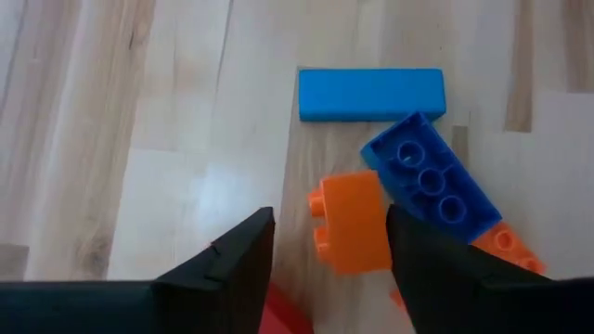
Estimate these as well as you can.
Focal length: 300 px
> Would it be wrong to say the gripper is to the left of the orange brick at pixel x=506, y=246 in the wrist camera image?
no
> Looking from the camera, where would a wedge on the red block at pixel x=282, y=315 stop it from drifting sideways into the blue studded brick at pixel x=432, y=181, right or left?
right
> Is the left half of the image free of the blue studded brick at pixel x=432, y=181?
yes
> If a sheet were pulled sideways across the picture so it covered the orange brick at pixel x=506, y=246 before the red block at pixel x=282, y=315, which side would it come from, right or left?
right
